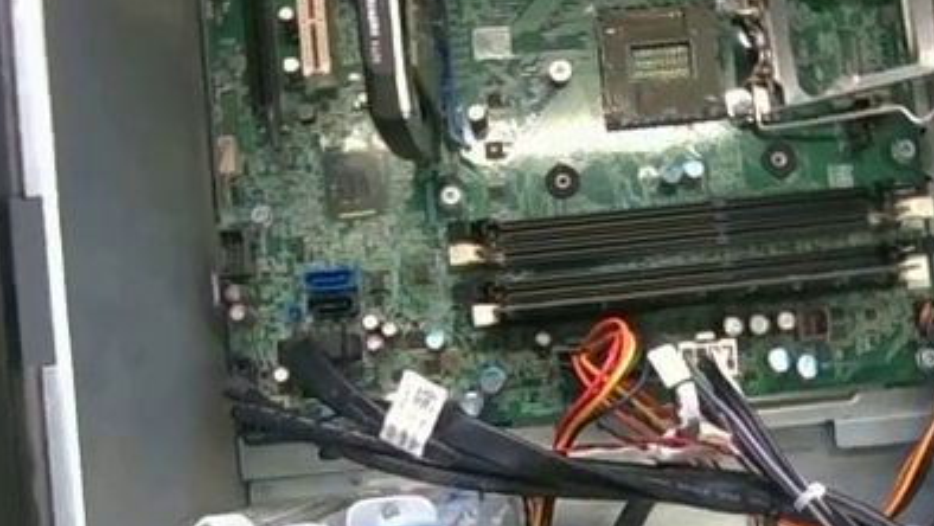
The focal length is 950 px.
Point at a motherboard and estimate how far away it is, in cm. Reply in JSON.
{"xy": [570, 58], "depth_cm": 32.6}
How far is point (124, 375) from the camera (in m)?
0.238
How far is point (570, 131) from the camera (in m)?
0.325
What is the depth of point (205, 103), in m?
0.327
